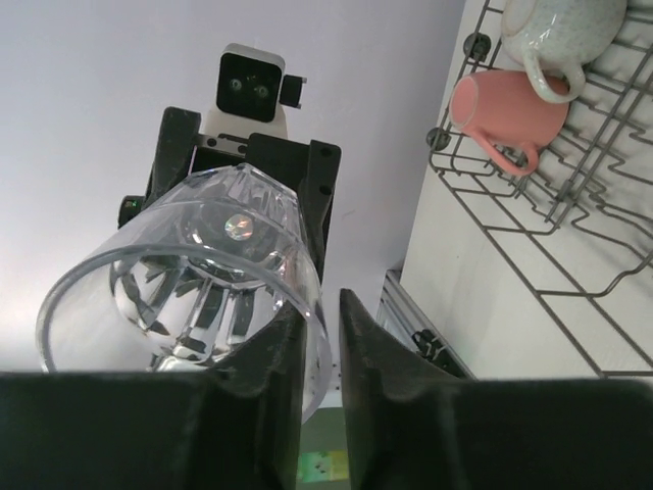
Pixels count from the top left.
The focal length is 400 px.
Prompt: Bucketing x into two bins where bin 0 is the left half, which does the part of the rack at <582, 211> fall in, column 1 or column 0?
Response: Column 1.

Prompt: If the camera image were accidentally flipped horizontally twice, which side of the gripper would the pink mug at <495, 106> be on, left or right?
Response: Right.

